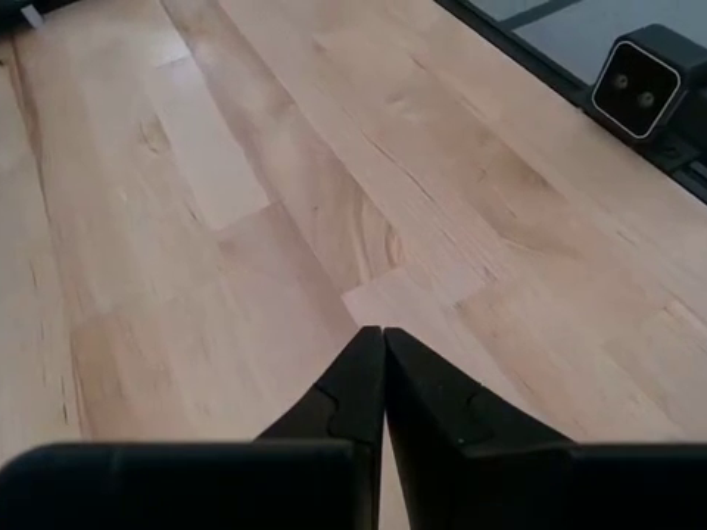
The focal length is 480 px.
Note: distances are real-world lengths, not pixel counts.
Checking: how far is the spot at pixel (673, 84) from the spot at pixel (586, 106)?
Answer:
About 0.060 m.
The spot at pixel (410, 346) and the spot at pixel (286, 405): distance?
Answer:
Straight line: 0.146 m.
How far off is the spot at pixel (24, 202) from whoever took this picture?
Answer:
I'd say 0.319 m.
Estimate the distance from the camera to the spot at pixel (614, 355).
Answer:
I'd say 0.221 m.
